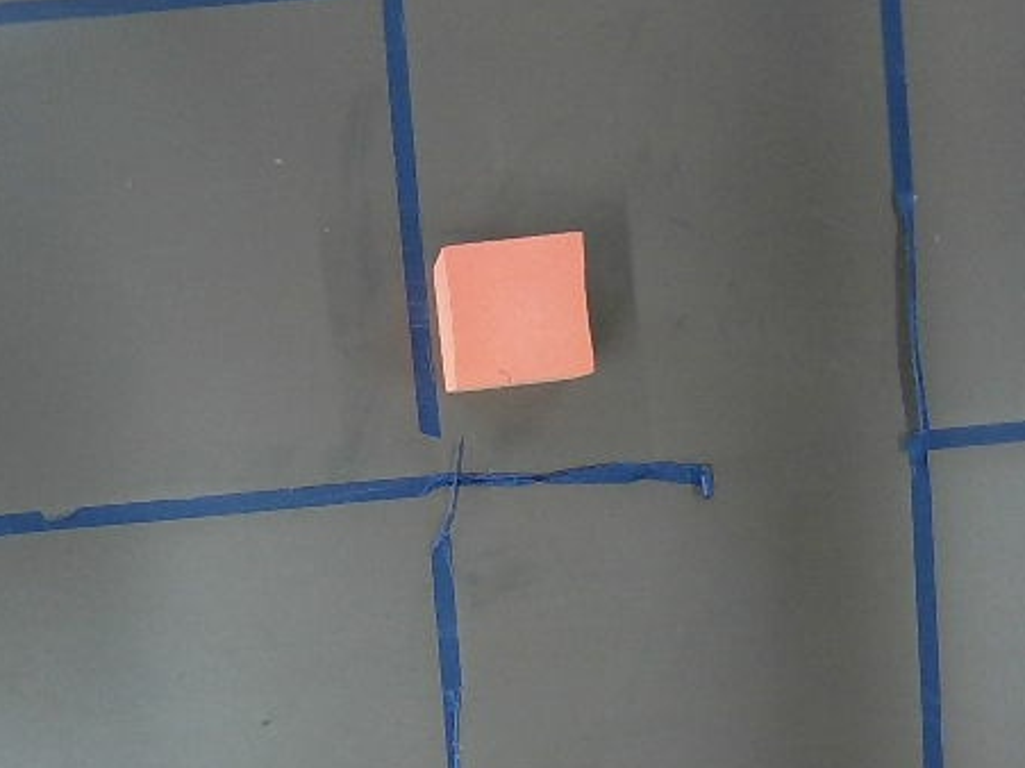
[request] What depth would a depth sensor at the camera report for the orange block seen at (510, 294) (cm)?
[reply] 45 cm
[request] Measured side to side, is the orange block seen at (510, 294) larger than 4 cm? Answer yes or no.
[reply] yes
